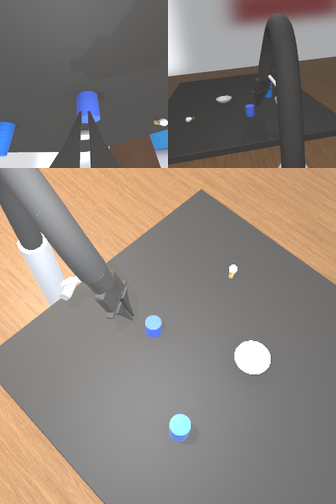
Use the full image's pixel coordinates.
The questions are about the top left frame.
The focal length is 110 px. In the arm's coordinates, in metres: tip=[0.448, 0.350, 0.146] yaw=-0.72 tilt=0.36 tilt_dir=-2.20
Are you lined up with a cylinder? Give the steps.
Cylinder: at (88, 104)
Going straight down, the gripper lands at: (82, 80)
Offset right in the image: about 0.006 m
Offset up in the image: about -0.033 m
Image right, in the arm's axes = (cos(yaw), sin(yaw)) = (cos(-0.72), sin(-0.72)) = (0.752, -0.659)
Image up, in the arm's axes = (-sin(yaw), cos(yaw)) = (0.659, 0.752)
Move = offset right * image right + offset up * image up = 0.006 * (0.752, -0.659) + (-0.033) * (0.659, 0.752) = (-0.017, -0.029) m
New position = tip + move = (0.448, 0.350) + (-0.017, -0.029) = (0.431, 0.321) m
Distance to move = sqrt((-0.017)^2 + (-0.029)^2) = 0.034 m
Lined up (within 0.02 m)? 0.034 >= 0.02, so no
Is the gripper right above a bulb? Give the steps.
Bulb: at (161, 122)
Going straight down, the gripper lands at: (82, 80)
Offset right in the image: about 0.245 m
Offset up in the image: about -0.220 m
Image right, in the arm's axes = (cos(yaw), sin(yaw)) = (cos(-0.72), sin(-0.72)) = (0.752, -0.659)
Image up, in the arm's axes = (-sin(yaw), cos(yaw)) = (0.659, 0.752)
Move = offset right * image right + offset up * image up = 0.245 * (0.752, -0.659) + (-0.220) * (0.659, 0.752) = (0.039, -0.327) m
New position = tip + move = (0.448, 0.350) + (0.039, -0.327) = (0.487, 0.023) m
Distance to move = sqrt(0.039^2 + (-0.327)^2) = 0.329 m
Lined up (within 0.02 m)? 0.329 >= 0.02, so no
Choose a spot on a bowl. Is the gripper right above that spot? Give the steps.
Bowl: at (85, 136)
Going straight down, the gripper lands at: (82, 80)
Offset right in the image: about -0.010 m (as if seen from straight overhead; perspective puts the point's pixel right of the landing spot)
Offset up in the image: about -0.366 m
Image right, in the arm's axes = (cos(yaw), sin(yaw)) = (cos(-0.72), sin(-0.72)) = (0.752, -0.659)
Image up, in the arm's axes = (-sin(yaw), cos(yaw)) = (0.659, 0.752)
Move = offset right * image right + offset up * image up = -0.010 * (0.752, -0.659) + (-0.366) * (0.659, 0.752) = (-0.249, -0.269) m
New position = tip + move = (0.448, 0.350) + (-0.249, -0.269) = (0.199, 0.081) m
Distance to move = sqrt((-0.249)^2 + (-0.269)^2) = 0.367 m
Lined up (within 0.02 m)? 0.367 >= 0.02, so no
